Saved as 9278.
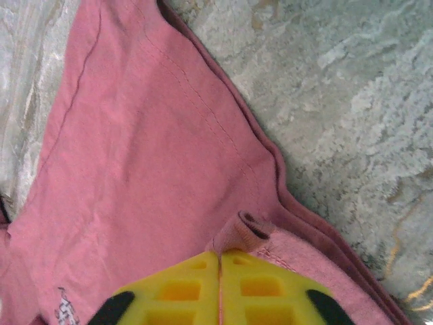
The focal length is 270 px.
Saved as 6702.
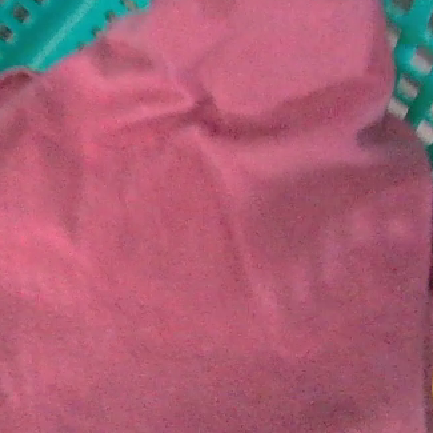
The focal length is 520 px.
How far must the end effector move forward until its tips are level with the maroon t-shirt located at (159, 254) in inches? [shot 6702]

2.4

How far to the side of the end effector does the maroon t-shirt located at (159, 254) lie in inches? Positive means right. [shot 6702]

-0.3

